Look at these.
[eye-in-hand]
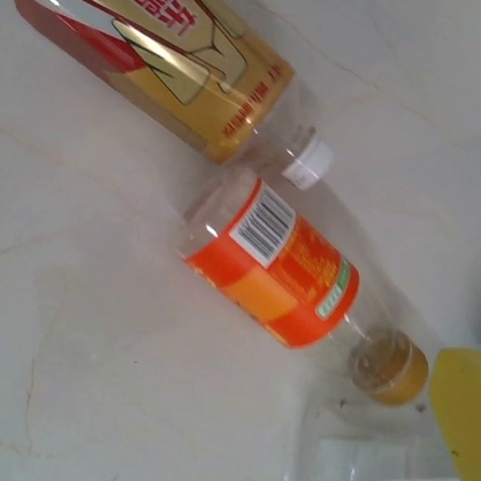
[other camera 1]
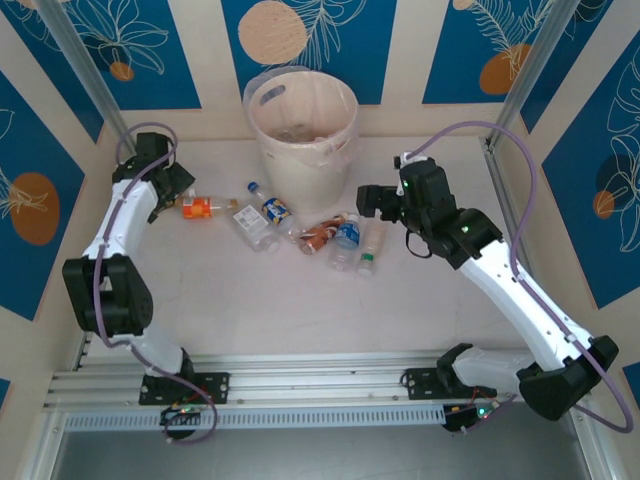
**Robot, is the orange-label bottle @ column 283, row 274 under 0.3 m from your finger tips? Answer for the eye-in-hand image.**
Yes

